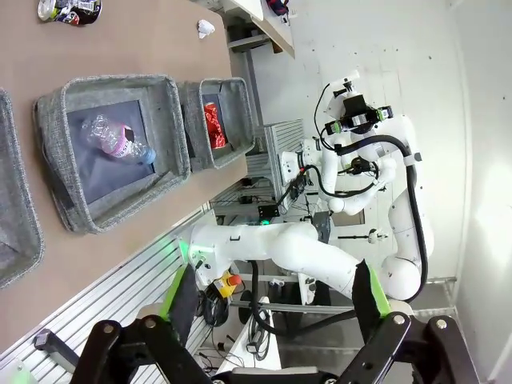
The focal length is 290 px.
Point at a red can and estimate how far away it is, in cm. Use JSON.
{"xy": [216, 124], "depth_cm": 74.8}
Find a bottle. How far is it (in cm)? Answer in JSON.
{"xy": [116, 140], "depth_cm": 43.1}
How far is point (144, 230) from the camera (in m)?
0.560
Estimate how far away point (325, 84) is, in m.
3.266
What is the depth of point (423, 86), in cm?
287.0
